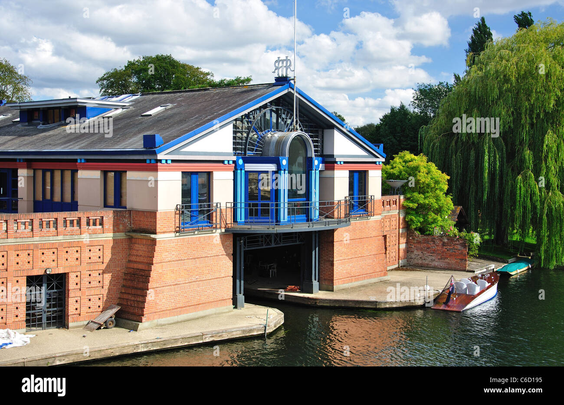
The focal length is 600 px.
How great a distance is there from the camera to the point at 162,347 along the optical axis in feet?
63.3

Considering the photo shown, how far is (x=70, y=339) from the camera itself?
19000 mm

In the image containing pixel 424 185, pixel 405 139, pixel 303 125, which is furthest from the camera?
pixel 405 139

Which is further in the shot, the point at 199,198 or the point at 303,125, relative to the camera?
the point at 303,125

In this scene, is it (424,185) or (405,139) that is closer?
(424,185)

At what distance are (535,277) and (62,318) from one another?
82.2 ft

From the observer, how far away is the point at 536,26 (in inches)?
1398

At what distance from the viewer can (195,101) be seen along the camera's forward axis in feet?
88.6

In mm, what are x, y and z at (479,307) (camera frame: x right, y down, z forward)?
(8653, 4598, 26281)

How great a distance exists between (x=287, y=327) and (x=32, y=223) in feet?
32.1

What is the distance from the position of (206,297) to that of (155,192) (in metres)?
4.50

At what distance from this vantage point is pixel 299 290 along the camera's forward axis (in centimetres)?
2722

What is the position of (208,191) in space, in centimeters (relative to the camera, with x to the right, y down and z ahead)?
(-276, -42, 2258)

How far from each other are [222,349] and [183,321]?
2.50 meters

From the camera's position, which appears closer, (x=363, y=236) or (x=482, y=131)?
(x=363, y=236)

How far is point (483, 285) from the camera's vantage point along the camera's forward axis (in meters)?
27.4

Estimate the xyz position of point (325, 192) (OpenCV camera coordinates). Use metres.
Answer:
(2.00, -0.47, 27.80)

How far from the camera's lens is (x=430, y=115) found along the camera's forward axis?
2366 inches

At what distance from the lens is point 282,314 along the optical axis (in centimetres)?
2308

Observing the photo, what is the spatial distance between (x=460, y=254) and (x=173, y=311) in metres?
18.0

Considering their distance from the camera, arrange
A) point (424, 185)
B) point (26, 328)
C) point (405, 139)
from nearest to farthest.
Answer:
point (26, 328), point (424, 185), point (405, 139)

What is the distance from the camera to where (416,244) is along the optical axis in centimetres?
3438
